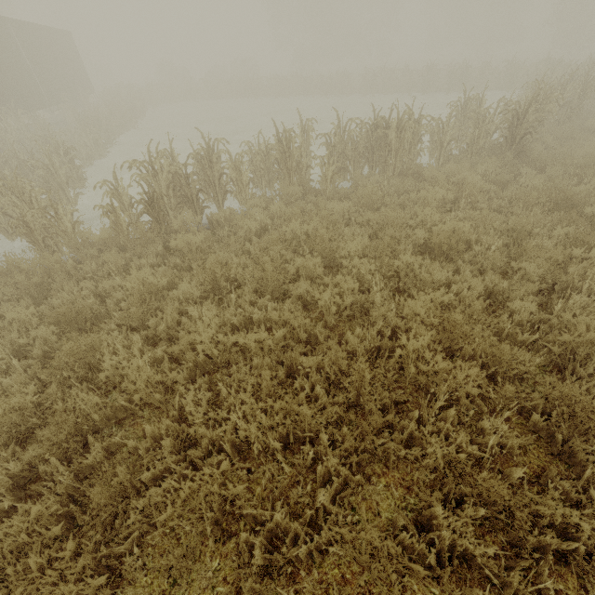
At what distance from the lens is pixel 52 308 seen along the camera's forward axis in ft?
15.7

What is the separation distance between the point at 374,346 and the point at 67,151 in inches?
481

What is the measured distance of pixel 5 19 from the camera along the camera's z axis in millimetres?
14023

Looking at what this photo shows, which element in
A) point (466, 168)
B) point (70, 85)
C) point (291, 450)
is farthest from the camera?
point (70, 85)

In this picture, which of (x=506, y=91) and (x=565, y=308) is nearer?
(x=565, y=308)

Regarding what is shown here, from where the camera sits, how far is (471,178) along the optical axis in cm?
719

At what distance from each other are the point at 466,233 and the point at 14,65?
69.8 ft

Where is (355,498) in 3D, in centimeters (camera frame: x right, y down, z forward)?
(53, 185, 273)

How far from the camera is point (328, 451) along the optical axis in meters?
2.75

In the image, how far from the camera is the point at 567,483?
2490mm

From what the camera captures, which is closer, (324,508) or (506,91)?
(324,508)

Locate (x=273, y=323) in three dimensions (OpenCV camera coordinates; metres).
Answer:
(-0.32, 0.35, 4.06)

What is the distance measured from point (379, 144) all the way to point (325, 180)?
8.03 feet

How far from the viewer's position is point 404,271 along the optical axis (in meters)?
4.80

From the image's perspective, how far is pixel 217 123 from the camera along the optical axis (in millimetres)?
21547

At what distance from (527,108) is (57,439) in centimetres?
1174

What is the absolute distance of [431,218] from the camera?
5.77 meters

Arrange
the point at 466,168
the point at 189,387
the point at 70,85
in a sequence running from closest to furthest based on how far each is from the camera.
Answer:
1. the point at 189,387
2. the point at 466,168
3. the point at 70,85

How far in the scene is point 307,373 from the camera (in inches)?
142

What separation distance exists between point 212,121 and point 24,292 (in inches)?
849

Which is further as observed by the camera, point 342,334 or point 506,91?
point 506,91

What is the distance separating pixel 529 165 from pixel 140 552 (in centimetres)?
1146
